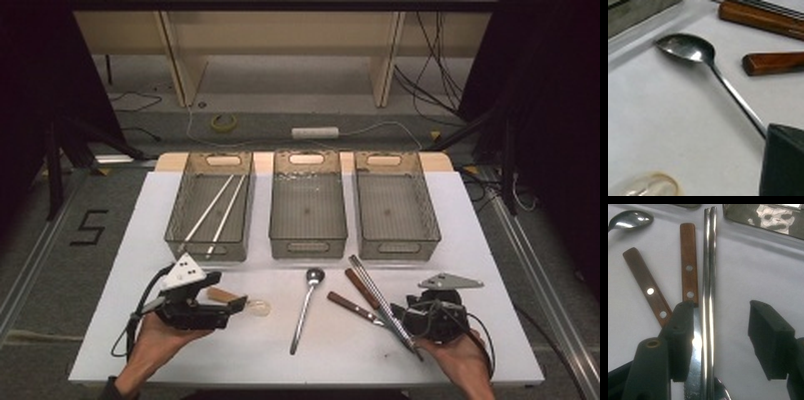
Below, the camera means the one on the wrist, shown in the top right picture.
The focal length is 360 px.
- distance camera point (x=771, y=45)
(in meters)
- 0.32 meters.
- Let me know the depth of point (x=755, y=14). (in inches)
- 13 inches.
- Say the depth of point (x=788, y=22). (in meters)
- 0.33 meters.
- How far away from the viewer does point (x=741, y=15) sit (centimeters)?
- 32 centimeters.
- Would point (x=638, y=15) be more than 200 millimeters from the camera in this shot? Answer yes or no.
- Yes.
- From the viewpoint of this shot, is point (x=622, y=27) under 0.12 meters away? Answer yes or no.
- No.
